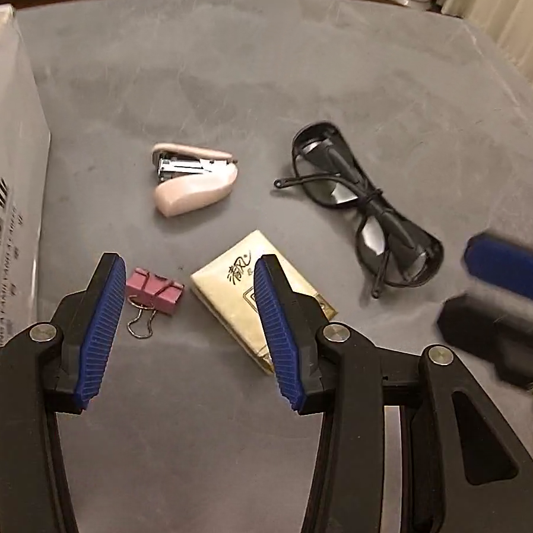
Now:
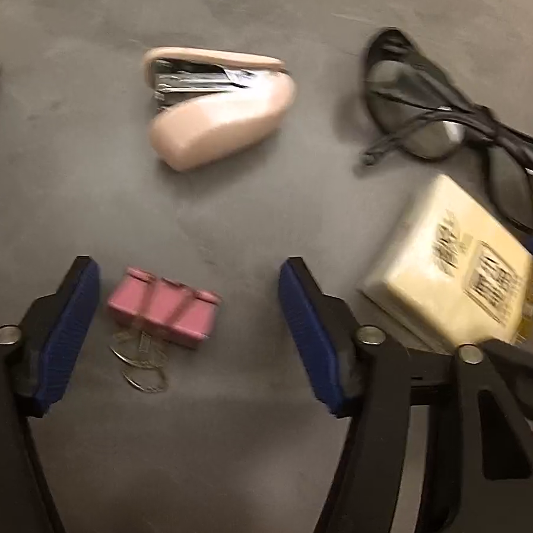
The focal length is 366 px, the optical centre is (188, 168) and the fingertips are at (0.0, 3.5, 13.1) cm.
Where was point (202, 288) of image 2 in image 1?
[176, 281]
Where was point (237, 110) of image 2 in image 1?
[204, 184]
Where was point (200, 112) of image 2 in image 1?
[182, 184]
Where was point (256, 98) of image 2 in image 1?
[216, 178]
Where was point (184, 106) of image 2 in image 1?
[173, 180]
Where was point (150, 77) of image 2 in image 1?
[154, 159]
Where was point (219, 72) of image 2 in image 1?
[195, 160]
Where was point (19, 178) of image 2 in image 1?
[67, 212]
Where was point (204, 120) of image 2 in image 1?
[184, 189]
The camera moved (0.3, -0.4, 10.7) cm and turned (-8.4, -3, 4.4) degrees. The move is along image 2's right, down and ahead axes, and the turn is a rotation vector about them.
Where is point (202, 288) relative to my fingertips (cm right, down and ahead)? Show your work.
Match in image 1: (176, 281)
Lens distortion: small
Without the rotation = (176, 281) rotated by (8.4, 3, -4.4) degrees = (202, 224)
Disparity in y = 224 − 288 = -64 px
Pixels from centre = 224 − 168 = 56 px
Depth = (focal length × move down − pixels from centre × move ahead) ÷ disparity = (366 × (-0.4) − 56 × 10.7) ÷ (-64) = (-146.4 − 599.2) ÷ (-64) = -745.6 ÷ (-64) = 11.7 cm
Right of the camera ≈ 0.5 cm
Down from the camera ≈ 4.0 cm
From the fingertips = (right, down, depth) − fingertips = (0.5, 4.0, 11.7) − (0.0, 3.5, 13.1) = (0.5, 0.5, -1.4) cm
Between the fingers? yes
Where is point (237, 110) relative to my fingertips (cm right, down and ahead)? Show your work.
Match in image 1: (204, 184)
Lens distortion: too large to triangulate
Depth by eye ≈ 13.4 cm
Right of the camera = (x − centre x) × depth ÷ focal length = (237 − 188) × 13.4 ÷ 366 = 1.8 cm
Down from the camera = (y − centre y) × depth ÷ focal length = (110 − 168) × 13.4 ÷ 366 = -2.1 cm
From the fingertips = (right, down, depth) − fingertips = (1.8, -2.1, 13.4) − (0.0, 3.5, 13.1) = (1.8, -5.6, 0.3) cm
Between the fingers? no
